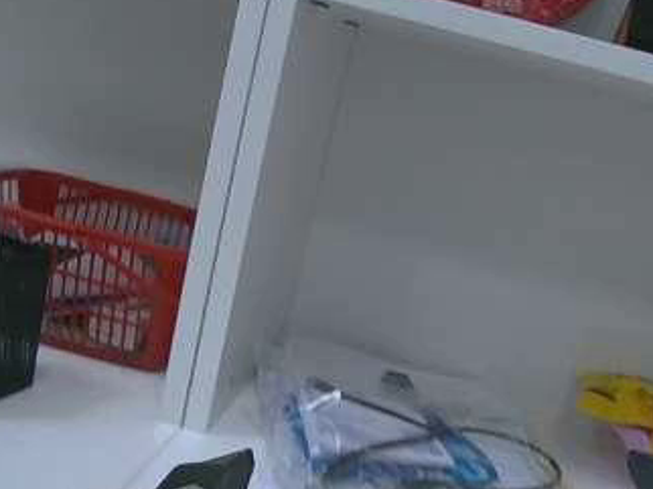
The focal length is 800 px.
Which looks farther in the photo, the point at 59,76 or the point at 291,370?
the point at 59,76

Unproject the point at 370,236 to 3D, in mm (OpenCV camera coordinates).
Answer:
(45, -8, 794)

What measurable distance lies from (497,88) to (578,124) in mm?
84

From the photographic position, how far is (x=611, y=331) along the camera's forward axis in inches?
30.02

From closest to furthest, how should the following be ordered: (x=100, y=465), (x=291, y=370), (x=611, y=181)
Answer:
(x=100, y=465) < (x=291, y=370) < (x=611, y=181)

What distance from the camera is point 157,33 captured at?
0.801 metres

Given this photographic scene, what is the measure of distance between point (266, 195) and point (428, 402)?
223 mm

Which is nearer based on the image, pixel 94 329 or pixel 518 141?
pixel 94 329

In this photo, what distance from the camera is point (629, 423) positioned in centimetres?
66.3

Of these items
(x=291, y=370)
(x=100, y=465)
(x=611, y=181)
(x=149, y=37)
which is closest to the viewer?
(x=100, y=465)

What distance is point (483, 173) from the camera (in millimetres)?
761

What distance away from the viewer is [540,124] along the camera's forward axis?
0.743 meters

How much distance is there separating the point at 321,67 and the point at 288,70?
0.105 meters

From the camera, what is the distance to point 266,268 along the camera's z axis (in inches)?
25.92

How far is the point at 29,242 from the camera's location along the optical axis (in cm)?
61.4

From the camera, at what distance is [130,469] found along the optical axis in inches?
20.96

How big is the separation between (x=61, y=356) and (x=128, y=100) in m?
0.273

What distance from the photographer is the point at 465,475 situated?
1.868 feet

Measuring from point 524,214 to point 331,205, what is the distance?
190 millimetres

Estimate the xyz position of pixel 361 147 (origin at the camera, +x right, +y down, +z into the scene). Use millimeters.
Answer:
(36, -94, 780)

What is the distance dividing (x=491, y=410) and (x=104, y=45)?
0.514 m

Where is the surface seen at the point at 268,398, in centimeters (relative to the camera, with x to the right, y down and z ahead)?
(-4.6, 12.7, 65.2)

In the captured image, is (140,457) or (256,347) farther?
(256,347)
